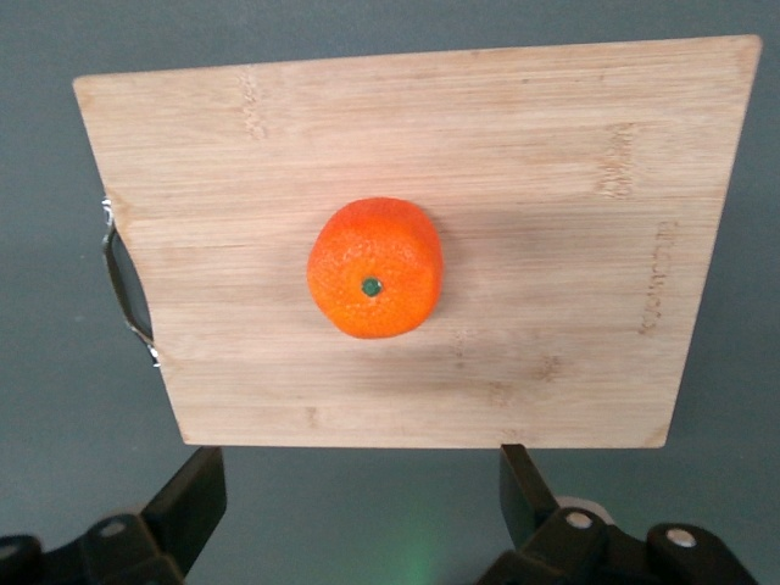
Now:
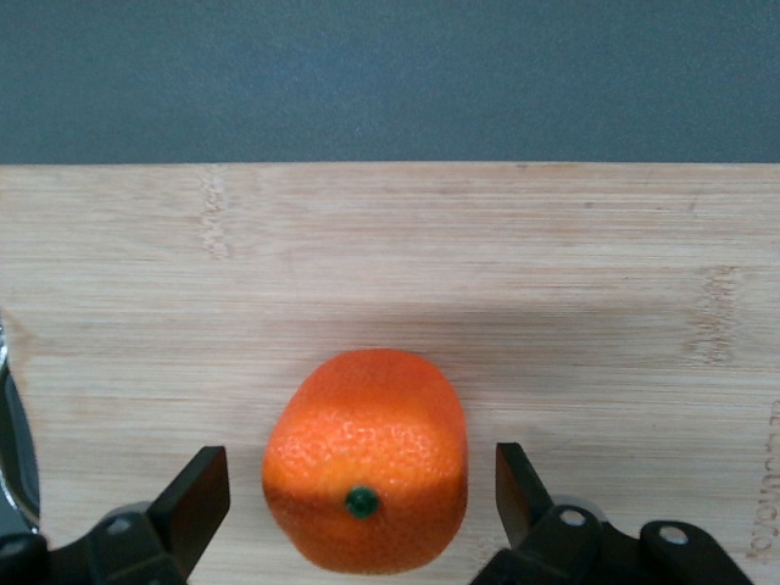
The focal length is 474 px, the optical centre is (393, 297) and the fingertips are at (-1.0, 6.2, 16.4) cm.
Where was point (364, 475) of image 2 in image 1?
[371, 269]
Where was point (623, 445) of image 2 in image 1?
[554, 260]
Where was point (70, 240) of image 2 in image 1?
[148, 132]
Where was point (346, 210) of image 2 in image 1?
[348, 95]
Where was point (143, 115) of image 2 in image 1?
[186, 26]
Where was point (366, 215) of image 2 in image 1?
[362, 98]
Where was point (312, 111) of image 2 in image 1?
[316, 15]
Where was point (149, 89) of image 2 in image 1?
[187, 4]
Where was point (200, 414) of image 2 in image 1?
[255, 255]
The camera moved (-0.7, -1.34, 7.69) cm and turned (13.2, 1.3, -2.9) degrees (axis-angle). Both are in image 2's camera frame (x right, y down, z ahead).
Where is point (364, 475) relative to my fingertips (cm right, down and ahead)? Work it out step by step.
In image 1: (371, 269)
Lens distortion: small
With the camera's turn undone = (371, 269) rotated by (-13.2, -1.3, 2.9) degrees = (358, 378)
Disparity in y = 378 - 475 = -97 px
Pixels from centre = 378 - 297 = 81 px
Depth = (focal length × move down - pixels from centre × move ahead) / disparity = (474 × (-1.34) - 81 × 7.69) / (-97) = (-635.16 - 622.89) / (-97) = -1258.05 / (-97) = 13.0 cm
Right of the camera = (x - centre x) × depth / focal length = (364 - 393) × 13.0 / 474 = -0.8 cm
Down from the camera = (y - centre y) × depth / focal length = (475 - 297) × 13.0 / 474 = 4.9 cm
Offset = (right, down, depth) - fingertips = (-0.8, 4.9, 13.0) - (-1.0, 6.2, 16.4) = (0.2, -1.3, -3.4) cm
Between the fingers? maybe
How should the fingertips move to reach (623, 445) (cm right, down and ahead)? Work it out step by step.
In image 1: (554, 260)
Lens distortion: small
With the camera's turn undone = (554, 260) rotated by (-13.2, -1.3, 2.9) degrees = (543, 378)
Disparity in x = 543 - 623 = -80 px
Pixels from centre = 543 - 393 = 150 px
Depth = (focal length × move right - pixels from centre × move ahead) / disparity = (474 × (-0.7) - 150 × 7.69) / (-80) = (-331.8 - 1153.5) / (-80) = -1485.3 / (-80) = 18.6 cm
Right of the camera = (x - centre x) × depth / focal length = (623 - 393) × 18.6 / 474 = 9.0 cm
Down from the camera = (y - centre y) × depth / focal length = (445 - 297) × 18.6 / 474 = 5.8 cm
Offset = (right, down, depth) - fingertips = (9.0, 5.8, 18.6) - (-1.0, 6.2, 16.4) = (10.0, -0.4, 2.2) cm
Between the fingers? no
